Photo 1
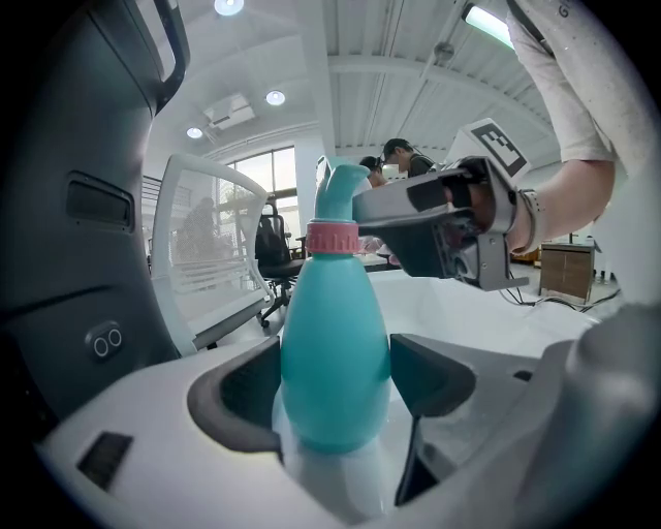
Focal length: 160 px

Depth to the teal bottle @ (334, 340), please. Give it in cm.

8.2 centimeters

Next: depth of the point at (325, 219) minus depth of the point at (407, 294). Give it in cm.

-40.5 centimeters

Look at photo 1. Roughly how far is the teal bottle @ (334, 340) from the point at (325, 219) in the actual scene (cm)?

7.2 centimeters

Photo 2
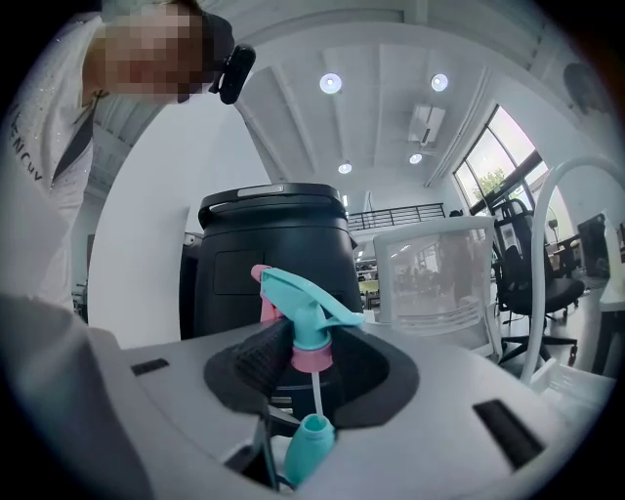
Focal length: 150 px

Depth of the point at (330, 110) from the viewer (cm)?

332.2 centimeters

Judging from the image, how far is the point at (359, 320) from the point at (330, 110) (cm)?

517.0 centimeters

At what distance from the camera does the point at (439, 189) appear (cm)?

465.9 centimeters

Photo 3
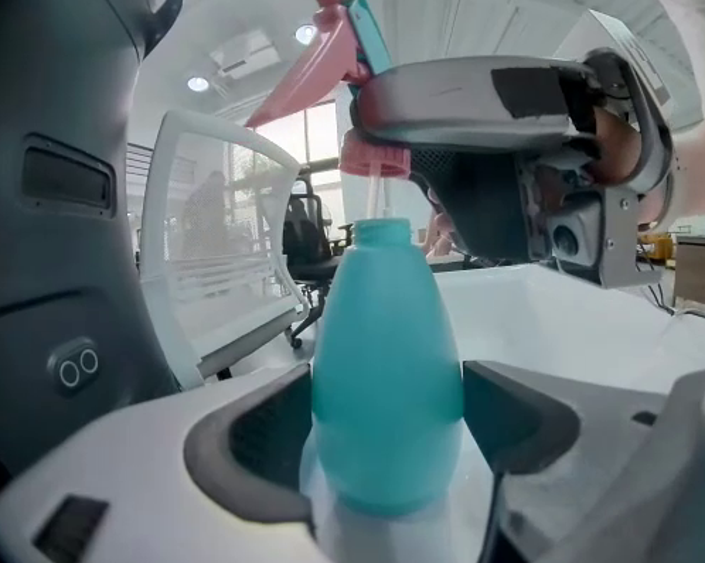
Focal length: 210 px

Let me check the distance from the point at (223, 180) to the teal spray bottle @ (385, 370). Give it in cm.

53.2 centimeters

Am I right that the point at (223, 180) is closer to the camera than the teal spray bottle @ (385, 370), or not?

No

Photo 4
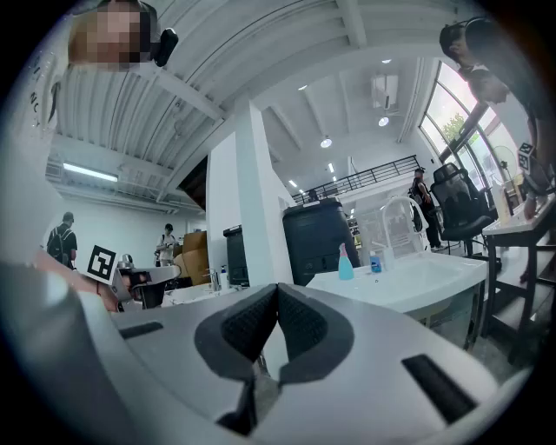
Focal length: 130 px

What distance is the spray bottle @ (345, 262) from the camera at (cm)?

64.7 centimeters

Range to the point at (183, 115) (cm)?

123.6 centimeters

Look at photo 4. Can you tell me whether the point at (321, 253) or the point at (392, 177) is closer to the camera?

The point at (321, 253)

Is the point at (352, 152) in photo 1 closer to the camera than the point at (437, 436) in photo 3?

No

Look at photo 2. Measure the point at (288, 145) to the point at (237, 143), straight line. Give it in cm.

316.9 centimeters

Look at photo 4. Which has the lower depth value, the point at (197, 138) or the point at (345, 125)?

The point at (197, 138)

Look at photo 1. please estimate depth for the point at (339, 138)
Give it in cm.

252.4 centimeters

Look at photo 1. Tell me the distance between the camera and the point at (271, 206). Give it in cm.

163.7 centimeters

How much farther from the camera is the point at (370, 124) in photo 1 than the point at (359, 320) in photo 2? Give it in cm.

200.6 centimeters

